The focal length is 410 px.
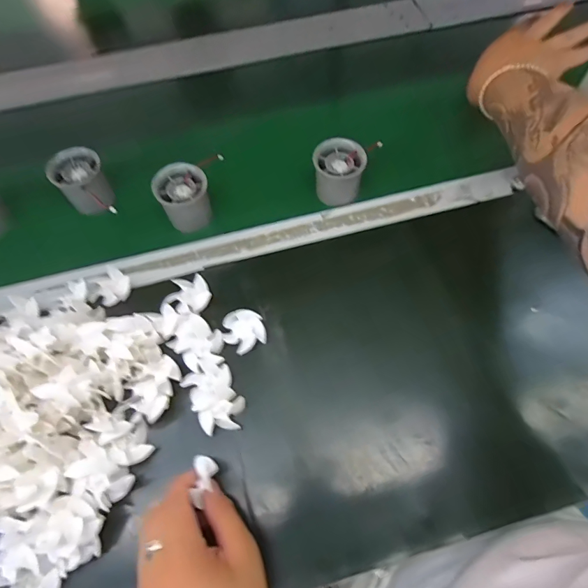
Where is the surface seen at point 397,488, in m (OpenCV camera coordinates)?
(0.088, 0.165, 0.344)

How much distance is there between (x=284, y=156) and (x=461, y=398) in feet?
1.75

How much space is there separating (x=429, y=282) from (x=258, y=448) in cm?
24.8

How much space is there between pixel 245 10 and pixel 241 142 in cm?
63.2

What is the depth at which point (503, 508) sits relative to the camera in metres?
0.37

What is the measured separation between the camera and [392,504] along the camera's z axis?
1.110 feet

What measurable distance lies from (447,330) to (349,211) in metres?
0.17

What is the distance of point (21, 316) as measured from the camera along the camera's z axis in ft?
1.32

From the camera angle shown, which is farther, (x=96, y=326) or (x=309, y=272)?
(x=309, y=272)

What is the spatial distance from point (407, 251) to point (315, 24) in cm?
41.3

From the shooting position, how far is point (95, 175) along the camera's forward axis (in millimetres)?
451

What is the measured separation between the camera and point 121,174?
2.186 ft

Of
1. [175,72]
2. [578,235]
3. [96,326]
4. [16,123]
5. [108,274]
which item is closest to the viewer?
[578,235]

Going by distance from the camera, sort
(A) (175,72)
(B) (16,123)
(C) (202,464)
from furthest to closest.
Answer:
(A) (175,72) → (B) (16,123) → (C) (202,464)

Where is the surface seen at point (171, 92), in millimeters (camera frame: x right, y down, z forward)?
(-210, -346, 697)

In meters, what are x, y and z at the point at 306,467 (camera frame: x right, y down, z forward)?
(0.011, 0.152, 0.356)

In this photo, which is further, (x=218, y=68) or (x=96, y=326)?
(x=218, y=68)

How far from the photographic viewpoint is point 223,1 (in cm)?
108.6

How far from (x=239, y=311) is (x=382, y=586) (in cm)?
30.0

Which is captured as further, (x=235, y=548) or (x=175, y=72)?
(x=175, y=72)

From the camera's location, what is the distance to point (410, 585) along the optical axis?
0.36m

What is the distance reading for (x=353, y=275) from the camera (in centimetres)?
45.7

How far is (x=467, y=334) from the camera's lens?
1.414 feet
